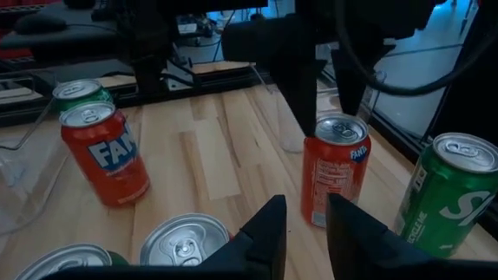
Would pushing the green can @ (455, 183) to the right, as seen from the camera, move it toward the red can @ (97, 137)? no
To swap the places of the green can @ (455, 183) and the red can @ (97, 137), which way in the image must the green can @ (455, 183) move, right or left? left
